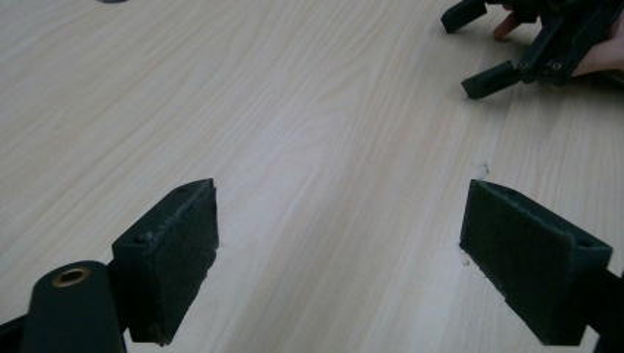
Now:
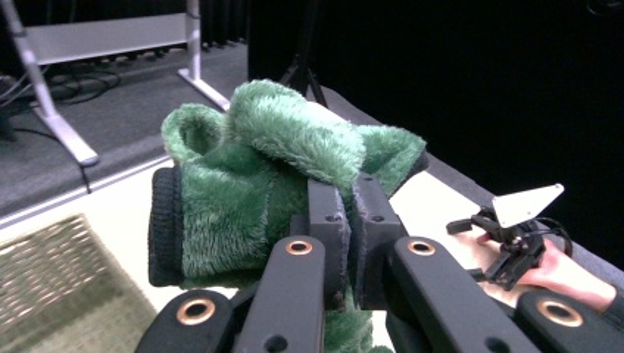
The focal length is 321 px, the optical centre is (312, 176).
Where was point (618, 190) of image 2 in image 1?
out of view
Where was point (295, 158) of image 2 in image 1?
out of view
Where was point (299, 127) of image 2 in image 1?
out of view
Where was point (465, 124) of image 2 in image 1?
out of view
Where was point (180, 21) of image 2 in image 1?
out of view
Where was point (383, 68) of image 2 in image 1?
out of view
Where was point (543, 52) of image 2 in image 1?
out of view
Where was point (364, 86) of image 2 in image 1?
out of view
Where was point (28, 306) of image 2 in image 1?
out of view
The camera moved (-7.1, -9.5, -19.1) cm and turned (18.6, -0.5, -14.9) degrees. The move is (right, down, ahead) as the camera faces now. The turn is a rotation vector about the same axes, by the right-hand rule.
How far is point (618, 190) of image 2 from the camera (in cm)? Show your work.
Same point in image 1: out of view, so can't triangulate
Estimated depth ≈ 116.4 cm
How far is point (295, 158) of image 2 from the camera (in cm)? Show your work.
Same point in image 1: out of view, so can't triangulate
Estimated depth ≈ 9.9 cm
